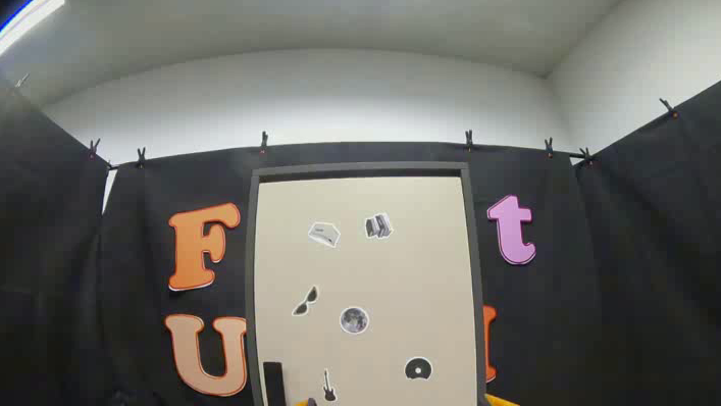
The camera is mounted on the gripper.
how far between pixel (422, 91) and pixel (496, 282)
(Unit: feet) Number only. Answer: 4.5
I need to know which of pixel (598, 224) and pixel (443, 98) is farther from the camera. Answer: pixel (443, 98)
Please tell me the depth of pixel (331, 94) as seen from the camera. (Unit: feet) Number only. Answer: 6.0
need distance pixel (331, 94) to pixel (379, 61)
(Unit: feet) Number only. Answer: 1.5
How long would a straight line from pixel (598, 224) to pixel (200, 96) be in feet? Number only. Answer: 7.1
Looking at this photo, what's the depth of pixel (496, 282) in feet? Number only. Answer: 3.6
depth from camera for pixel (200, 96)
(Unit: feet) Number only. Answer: 5.8
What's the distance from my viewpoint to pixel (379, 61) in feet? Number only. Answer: 6.6
